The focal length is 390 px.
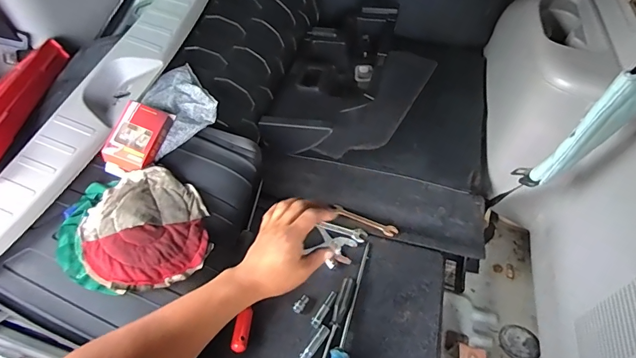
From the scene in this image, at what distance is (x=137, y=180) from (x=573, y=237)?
2.385 feet

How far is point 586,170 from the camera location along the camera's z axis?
0.666 m

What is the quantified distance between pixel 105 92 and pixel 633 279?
2.763 ft

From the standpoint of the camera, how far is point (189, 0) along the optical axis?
75.0 centimetres

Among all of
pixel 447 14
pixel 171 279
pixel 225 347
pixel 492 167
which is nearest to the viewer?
pixel 171 279

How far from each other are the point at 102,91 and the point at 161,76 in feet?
0.337

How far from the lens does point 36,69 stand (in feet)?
2.528

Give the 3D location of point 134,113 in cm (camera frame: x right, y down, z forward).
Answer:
(-28.7, -10.3, 60.8)

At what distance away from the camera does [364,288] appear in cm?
67.1

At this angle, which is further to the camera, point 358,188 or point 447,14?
point 447,14

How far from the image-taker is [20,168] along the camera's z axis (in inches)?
23.33

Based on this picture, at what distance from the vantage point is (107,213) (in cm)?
56.6

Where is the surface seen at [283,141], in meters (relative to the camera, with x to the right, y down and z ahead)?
(-0.070, -0.076, 0.789)

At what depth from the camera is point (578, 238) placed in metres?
0.649

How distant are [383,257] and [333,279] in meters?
0.102

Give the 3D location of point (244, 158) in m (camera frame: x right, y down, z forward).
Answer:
(-0.125, -0.035, 0.663)

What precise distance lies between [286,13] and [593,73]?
626 millimetres

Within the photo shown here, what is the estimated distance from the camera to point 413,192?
79.0 cm

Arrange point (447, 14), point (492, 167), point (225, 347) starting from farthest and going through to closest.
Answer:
point (447, 14) → point (492, 167) → point (225, 347)

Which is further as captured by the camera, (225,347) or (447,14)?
(447,14)

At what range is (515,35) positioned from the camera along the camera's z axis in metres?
0.873

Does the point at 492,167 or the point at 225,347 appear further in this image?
the point at 492,167

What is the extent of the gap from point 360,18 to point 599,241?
27.17 inches
